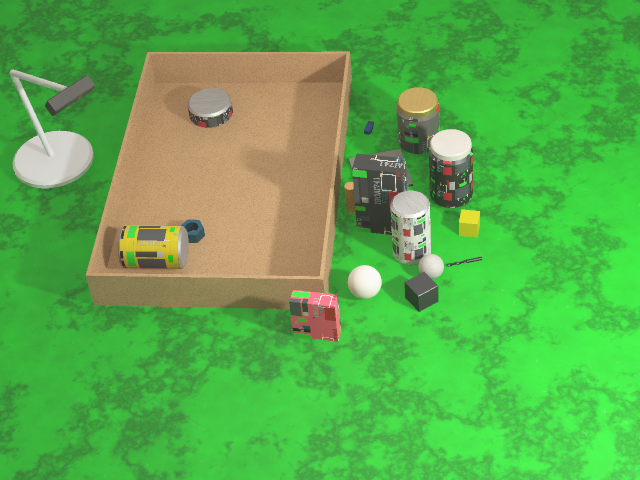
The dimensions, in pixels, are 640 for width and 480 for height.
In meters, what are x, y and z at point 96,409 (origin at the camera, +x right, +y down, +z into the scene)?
(-0.357, 0.271, 2.273)

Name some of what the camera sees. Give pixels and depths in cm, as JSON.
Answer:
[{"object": "jar", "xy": [451, 168], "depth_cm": 245.9}, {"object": "can", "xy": [210, 108], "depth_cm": 271.8}]

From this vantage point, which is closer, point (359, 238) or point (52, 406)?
point (52, 406)

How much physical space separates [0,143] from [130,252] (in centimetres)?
48.0

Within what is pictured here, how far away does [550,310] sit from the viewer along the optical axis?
7.709 feet

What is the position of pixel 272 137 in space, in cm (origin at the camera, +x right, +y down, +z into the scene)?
(-9.0, -19.5, 270.0)

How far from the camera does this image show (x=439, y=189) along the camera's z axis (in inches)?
98.60

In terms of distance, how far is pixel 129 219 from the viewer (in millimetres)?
2571

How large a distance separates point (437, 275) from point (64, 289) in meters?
0.645

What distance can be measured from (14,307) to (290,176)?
1.818 ft

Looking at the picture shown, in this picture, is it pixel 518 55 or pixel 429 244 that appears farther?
pixel 518 55

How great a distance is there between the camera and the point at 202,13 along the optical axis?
9.837ft

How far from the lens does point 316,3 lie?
2994mm

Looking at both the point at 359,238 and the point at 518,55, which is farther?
the point at 518,55

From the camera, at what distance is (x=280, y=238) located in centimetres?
250.9

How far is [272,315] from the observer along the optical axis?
2.387 meters

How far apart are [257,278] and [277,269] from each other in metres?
0.114

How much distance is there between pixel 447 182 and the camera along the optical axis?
2484 millimetres
